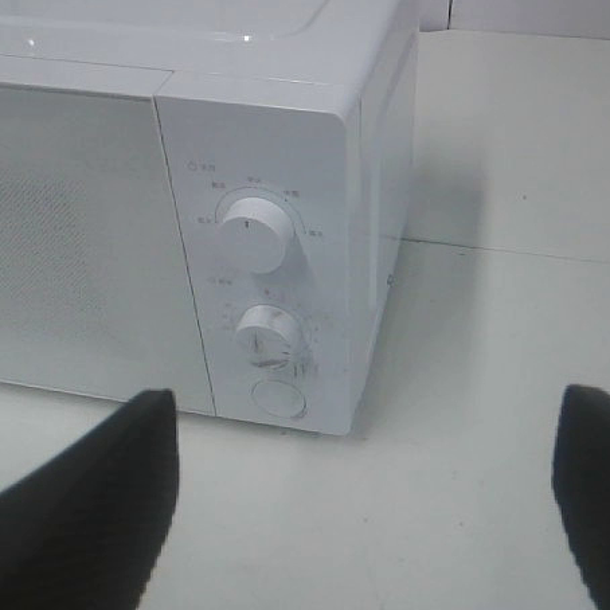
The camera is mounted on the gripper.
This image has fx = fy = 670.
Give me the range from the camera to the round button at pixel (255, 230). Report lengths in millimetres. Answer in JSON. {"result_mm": 327}
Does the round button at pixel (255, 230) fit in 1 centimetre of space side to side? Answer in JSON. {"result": false}
